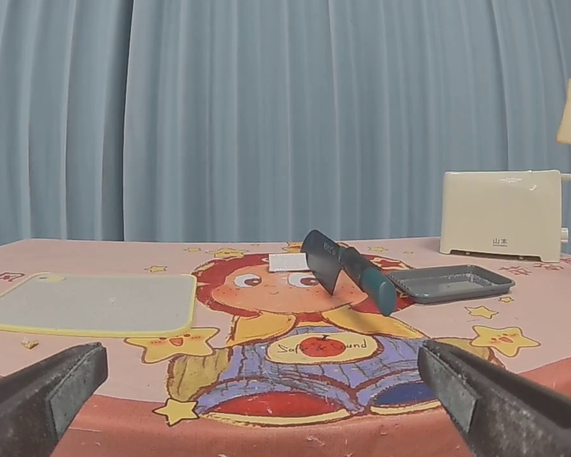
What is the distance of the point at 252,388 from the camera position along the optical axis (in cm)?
23.5

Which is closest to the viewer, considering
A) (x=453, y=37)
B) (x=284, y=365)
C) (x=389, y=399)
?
(x=389, y=399)

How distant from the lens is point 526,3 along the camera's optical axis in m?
1.246

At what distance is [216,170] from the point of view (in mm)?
1232

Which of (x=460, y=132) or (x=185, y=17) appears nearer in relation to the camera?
(x=185, y=17)

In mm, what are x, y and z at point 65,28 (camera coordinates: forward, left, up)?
(1057, 894, 805)

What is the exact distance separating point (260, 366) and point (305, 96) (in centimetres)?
112.1

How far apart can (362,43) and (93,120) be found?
1.107 m

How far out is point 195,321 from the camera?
34.6 centimetres

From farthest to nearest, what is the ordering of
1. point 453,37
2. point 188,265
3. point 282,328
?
point 453,37 > point 188,265 > point 282,328

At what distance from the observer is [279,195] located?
1246 mm

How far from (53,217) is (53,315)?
1.101 metres

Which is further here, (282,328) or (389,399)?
(282,328)

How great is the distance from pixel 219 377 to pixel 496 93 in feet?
5.269

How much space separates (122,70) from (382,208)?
113.5 centimetres

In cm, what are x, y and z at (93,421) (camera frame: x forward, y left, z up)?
(18.5, 11.9, -12.9)

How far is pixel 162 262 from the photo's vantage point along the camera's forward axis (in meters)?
0.572

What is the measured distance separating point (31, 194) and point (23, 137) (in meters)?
0.245

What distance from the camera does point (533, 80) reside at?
1.302m

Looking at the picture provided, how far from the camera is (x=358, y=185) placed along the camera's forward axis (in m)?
1.276

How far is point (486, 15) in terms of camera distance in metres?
1.247

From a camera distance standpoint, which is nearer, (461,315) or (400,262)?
(461,315)

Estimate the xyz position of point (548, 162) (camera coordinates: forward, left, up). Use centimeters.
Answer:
(136.8, -124.8, 27.2)
